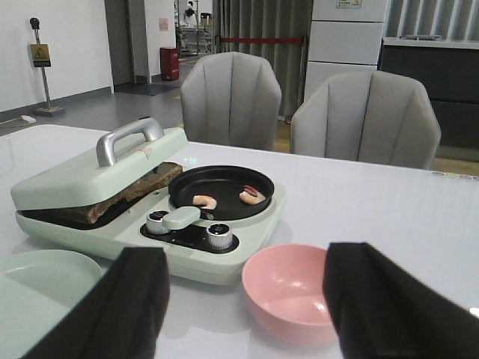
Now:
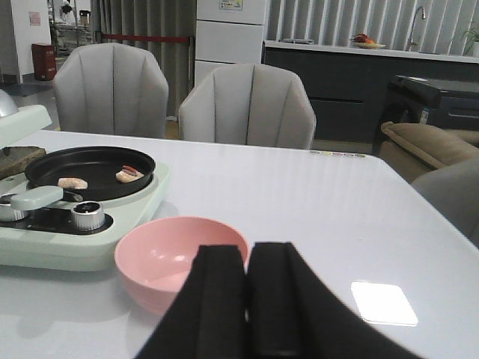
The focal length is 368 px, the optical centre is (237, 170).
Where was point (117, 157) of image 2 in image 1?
[240, 176]
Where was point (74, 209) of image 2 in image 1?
[208, 230]
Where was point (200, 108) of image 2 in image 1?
[312, 117]
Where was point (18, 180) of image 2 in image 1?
[162, 194]
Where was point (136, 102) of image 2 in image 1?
[250, 108]
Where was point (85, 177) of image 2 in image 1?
[214, 195]
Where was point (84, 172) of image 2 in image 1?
[213, 189]
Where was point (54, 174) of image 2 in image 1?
[189, 190]
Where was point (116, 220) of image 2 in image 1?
[241, 241]
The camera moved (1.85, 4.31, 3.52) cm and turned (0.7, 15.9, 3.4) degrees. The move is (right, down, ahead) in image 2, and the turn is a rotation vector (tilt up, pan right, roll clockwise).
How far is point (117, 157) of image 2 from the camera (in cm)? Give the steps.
In image 1: (240, 176)
Lens distortion: small
With the camera's turn undone = (240, 176) rotated by (-0.7, -15.9, -3.4) degrees = (136, 184)
Shift in y = 184 - 157 = 27 px
Pixels from centre = 184 - 170 = 14 px
Depth = (focal length * move down - pixels from centre * move ahead) / shift = (368 * 4.31 - 14 * 3.52) / 27 = (1586.08 - 49.28) / 27 = 1536.8 / 27 = 56.9 cm
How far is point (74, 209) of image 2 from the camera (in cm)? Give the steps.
In image 1: (208, 230)
Lens distortion: small
With the camera's turn undone = (208, 230) rotated by (-0.7, -15.9, -3.4) degrees = (104, 243)
Shift in y = 243 - 209 = 34 px
Pixels from centre = 243 - 170 = 73 px
Depth = (focal length * move down - pixels from centre * move ahead) / shift = (368 * 4.31 - 73 * 3.52) / 34 = (1586.08 - 256.96) / 34 = 1329.12 / 34 = 39.1 cm
